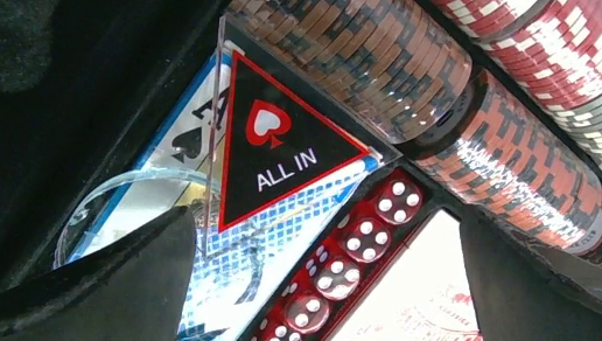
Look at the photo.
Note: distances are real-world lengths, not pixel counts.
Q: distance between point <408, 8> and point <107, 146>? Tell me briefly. Straight line: 0.093 metres.
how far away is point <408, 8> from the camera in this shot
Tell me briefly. About 0.142 metres from the camera.
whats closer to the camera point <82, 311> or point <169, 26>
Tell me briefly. point <82, 311>
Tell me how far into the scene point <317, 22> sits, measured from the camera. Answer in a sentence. It's 0.133 metres away.
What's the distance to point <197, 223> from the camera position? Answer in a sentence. I'd estimate 0.163 metres.
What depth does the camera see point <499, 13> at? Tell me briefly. Maybe 0.145 metres.
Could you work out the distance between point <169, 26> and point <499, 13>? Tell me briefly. Around 0.095 metres.
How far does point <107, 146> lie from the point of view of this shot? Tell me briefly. Looks like 0.139 metres.
